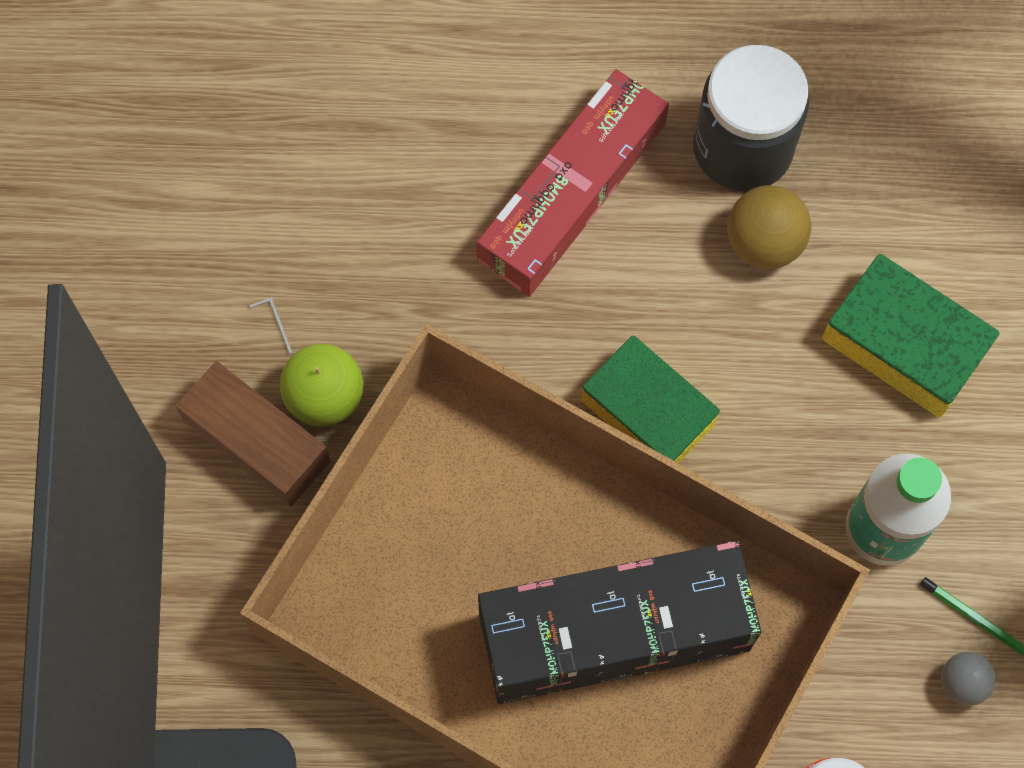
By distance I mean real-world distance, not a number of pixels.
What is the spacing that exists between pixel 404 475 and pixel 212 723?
0.783ft

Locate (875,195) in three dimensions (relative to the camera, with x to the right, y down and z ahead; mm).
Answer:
(299, -155, 1604)

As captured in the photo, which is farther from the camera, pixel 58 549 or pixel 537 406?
pixel 537 406

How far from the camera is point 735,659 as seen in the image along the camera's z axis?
1.48 metres

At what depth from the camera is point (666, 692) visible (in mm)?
1468

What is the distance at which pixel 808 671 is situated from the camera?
1401 millimetres

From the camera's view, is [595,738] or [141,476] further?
[595,738]

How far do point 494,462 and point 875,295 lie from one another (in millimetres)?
327

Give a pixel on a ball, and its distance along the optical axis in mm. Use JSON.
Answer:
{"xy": [968, 678], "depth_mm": 1436}

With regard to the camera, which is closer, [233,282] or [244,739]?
[244,739]

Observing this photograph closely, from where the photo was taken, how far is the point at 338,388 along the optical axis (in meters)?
1.49

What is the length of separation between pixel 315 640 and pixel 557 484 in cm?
22.2

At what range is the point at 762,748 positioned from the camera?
56.38 inches

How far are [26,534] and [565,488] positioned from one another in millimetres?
419

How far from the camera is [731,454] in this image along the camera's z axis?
1.53m

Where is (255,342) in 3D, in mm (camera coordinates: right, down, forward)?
(-205, -33, 1560)

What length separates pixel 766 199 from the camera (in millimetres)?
1532

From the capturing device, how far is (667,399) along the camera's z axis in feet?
4.95
